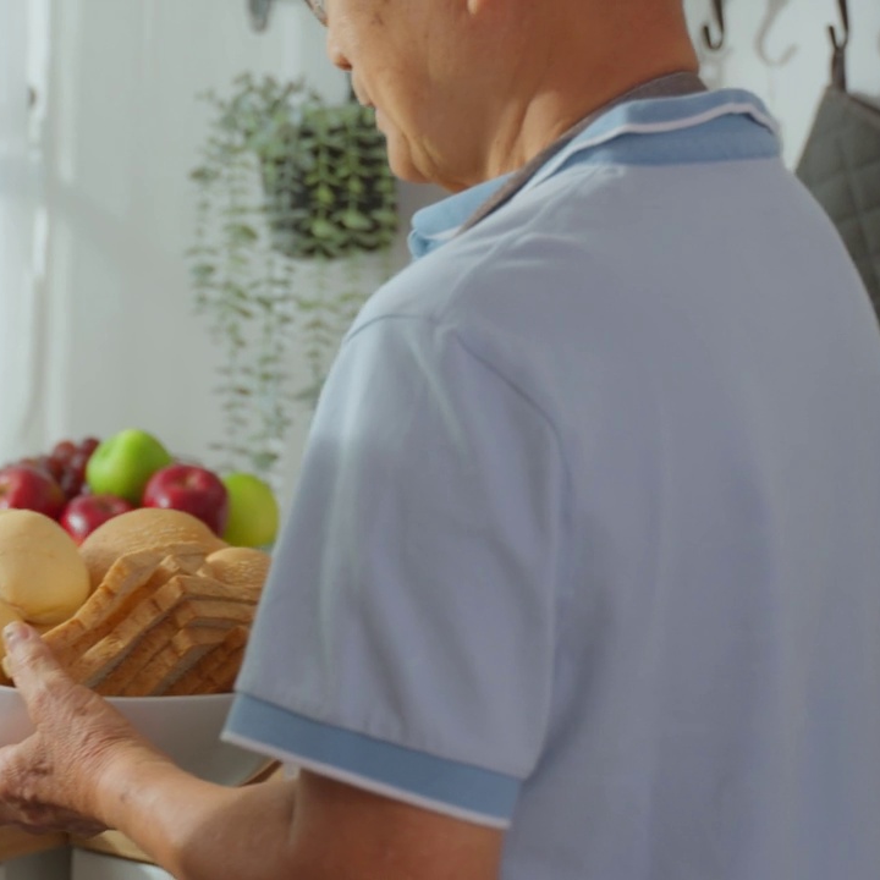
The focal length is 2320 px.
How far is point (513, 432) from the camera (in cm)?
110.8
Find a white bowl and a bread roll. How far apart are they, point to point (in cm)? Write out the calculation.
White bowl: at (9, 716), depth ~ 151.2 cm
Bread roll: at (142, 538), depth ~ 172.4 cm
Difference across the image ~ 13.4 cm
Depth difference = 172.4 - 151.2 = 21.2 cm
Distance = sqrt(difference across the image**2 + depth difference**2) = sqrt(13.4**2 + 21.2**2) = 25.1 cm
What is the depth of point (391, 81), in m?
1.289
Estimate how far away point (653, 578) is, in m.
1.133
